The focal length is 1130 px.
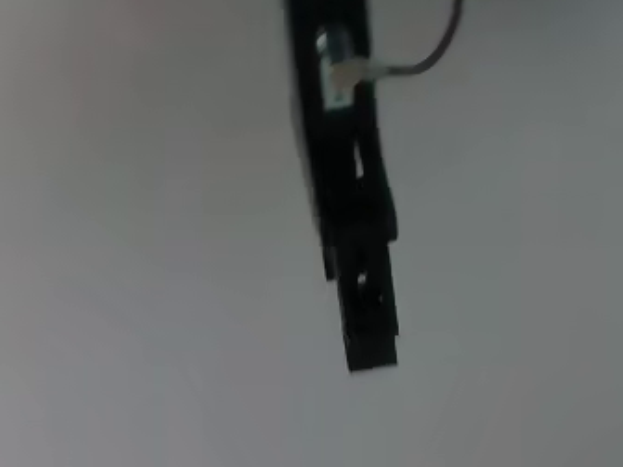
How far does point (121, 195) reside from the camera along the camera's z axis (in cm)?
56.9

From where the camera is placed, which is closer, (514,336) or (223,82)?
(514,336)

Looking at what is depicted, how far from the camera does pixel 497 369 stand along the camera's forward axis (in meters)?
0.464

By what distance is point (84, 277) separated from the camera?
1.803 ft

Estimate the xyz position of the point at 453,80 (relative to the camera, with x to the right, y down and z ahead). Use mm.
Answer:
(68, -73, 543)

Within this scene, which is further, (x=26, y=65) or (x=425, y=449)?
(x=26, y=65)

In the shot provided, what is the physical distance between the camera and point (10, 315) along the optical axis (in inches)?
21.66

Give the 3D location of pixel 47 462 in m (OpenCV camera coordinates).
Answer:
(-0.118, 0.102, 0.503)

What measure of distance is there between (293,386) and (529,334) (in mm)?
101

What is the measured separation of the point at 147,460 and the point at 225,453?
36mm

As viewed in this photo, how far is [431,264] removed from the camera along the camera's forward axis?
497 millimetres

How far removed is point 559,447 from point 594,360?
39mm

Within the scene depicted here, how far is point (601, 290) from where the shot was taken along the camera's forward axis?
1.539 ft

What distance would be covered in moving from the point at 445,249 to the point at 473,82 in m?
0.090

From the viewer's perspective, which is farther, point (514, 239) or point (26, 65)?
point (26, 65)

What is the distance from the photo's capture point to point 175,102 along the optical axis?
1.935 feet

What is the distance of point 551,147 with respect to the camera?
1.669 feet

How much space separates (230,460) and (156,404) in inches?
1.83

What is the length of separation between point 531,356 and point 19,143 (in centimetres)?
30.4

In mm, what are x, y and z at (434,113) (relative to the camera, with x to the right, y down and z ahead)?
(58, -57, 536)

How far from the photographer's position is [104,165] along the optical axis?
583mm
